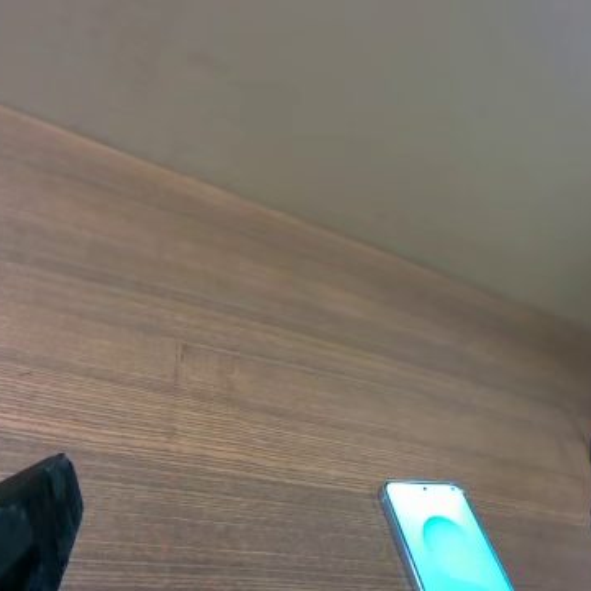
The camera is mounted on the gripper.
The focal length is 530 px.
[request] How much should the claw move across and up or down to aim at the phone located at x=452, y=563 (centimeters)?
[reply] 6.5 right; 21.4 down
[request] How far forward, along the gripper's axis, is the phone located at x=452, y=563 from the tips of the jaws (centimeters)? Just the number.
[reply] 14.7
